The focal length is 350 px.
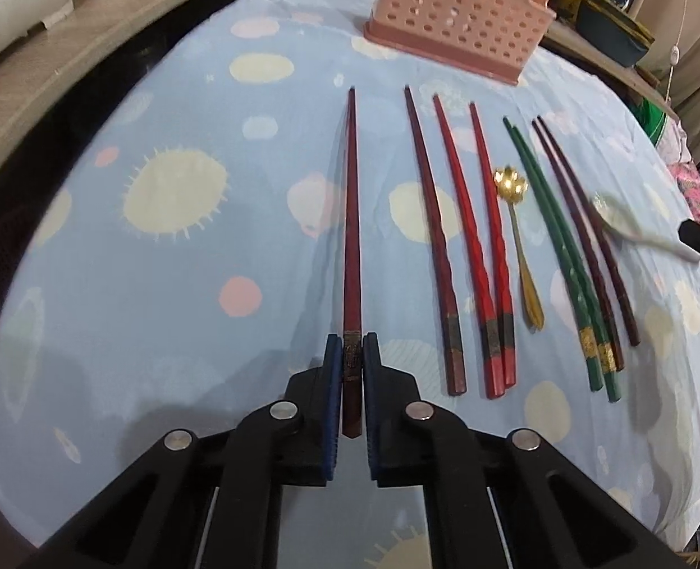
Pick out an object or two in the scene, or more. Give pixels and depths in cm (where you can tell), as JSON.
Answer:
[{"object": "gold spoon", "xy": [518, 248], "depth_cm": 20.1}, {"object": "wooden shelf", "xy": [41, 57]}, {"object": "pink perforated utensil basket", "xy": [454, 7], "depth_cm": 24.3}, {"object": "dark red chopstick", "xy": [351, 226], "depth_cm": 17.9}]

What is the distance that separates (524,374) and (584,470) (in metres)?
0.074

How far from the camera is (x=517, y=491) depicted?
5.4 cm

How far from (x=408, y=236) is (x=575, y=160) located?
0.220 metres

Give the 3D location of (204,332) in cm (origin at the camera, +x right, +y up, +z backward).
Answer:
(-6.5, -2.2, -14.4)

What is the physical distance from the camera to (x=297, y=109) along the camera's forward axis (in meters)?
0.218

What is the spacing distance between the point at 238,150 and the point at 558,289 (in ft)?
0.721

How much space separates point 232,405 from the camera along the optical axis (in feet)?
0.437

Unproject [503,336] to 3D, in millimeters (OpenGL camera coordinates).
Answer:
(80, -28, -167)

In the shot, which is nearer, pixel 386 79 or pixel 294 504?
pixel 294 504

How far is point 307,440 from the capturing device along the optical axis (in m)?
0.073

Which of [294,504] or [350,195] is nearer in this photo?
[294,504]

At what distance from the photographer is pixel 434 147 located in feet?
0.745

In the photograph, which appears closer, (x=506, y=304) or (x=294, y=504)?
(x=294, y=504)

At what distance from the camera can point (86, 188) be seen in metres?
0.161

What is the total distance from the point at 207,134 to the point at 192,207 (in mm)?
60

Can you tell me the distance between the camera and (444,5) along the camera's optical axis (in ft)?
0.796

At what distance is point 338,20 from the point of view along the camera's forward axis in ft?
0.980
